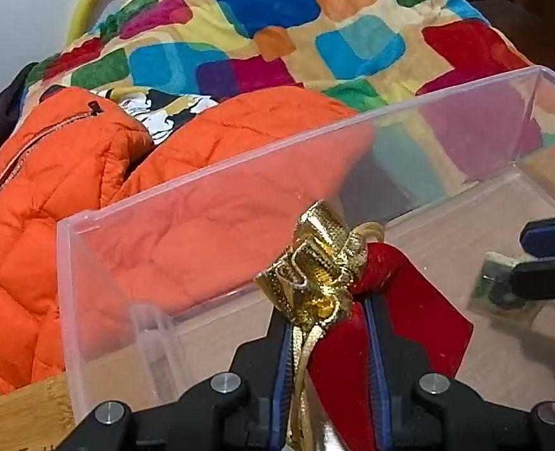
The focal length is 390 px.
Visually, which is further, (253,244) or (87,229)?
(253,244)

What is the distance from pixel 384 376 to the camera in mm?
82

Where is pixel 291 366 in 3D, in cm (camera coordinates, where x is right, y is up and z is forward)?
(0.3, -3.5, 9.1)

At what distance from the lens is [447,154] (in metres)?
0.19

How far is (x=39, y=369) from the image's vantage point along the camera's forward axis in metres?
0.22

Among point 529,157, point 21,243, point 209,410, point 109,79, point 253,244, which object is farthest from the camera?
point 109,79

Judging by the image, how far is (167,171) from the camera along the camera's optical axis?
263 millimetres

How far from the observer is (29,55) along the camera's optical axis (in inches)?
47.04

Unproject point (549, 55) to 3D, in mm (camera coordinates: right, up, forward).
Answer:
(1287, 829, 1396)

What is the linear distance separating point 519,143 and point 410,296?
0.490 ft

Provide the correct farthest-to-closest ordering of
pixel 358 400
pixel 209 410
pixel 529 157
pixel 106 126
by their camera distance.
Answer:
pixel 106 126 > pixel 529 157 > pixel 358 400 > pixel 209 410

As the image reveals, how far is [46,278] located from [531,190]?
323 millimetres

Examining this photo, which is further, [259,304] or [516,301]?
[259,304]

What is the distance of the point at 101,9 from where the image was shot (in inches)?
47.33

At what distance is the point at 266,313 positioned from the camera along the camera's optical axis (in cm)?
18.0

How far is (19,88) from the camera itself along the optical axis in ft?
2.03

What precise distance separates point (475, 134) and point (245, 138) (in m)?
0.15

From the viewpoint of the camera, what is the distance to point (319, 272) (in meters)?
0.11

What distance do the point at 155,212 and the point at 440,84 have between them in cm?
46.4

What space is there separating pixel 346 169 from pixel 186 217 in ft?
0.24

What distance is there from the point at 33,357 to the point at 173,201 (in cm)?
18.8

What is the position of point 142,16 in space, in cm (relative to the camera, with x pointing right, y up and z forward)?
(-27.3, 39.0, 63.4)
